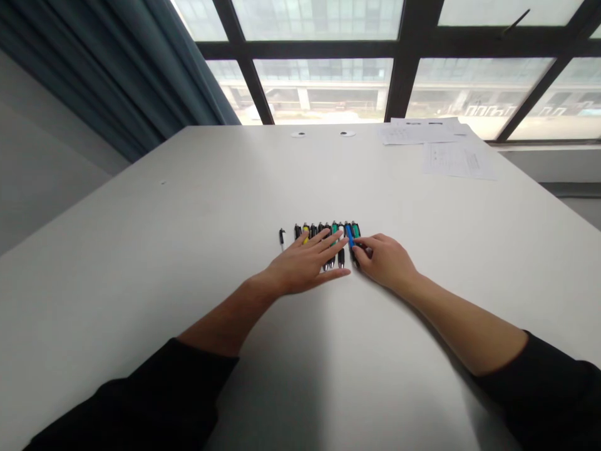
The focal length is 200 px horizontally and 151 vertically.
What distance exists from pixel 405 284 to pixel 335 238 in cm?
16.8

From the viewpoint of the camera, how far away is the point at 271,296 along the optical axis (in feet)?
0.99

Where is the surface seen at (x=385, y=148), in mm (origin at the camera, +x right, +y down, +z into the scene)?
(308, -377, 666)

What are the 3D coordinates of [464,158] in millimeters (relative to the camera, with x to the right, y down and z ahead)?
(542, -301, 545)

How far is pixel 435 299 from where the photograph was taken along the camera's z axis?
231 millimetres

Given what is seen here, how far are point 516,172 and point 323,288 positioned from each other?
69.8 cm

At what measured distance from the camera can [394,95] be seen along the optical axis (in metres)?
1.02

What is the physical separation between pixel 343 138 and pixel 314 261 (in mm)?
709

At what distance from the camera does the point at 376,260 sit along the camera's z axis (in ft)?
0.95

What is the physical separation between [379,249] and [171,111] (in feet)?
4.74

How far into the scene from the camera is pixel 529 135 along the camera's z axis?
1149 mm

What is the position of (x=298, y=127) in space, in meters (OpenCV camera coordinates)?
(0.000, -0.557, 0.864)

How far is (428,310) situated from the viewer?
0.23 m

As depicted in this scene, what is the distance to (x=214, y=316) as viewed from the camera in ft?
0.94

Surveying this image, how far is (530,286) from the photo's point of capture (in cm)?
25.4

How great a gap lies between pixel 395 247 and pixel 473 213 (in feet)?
0.93

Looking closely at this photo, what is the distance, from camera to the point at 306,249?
35.9 cm
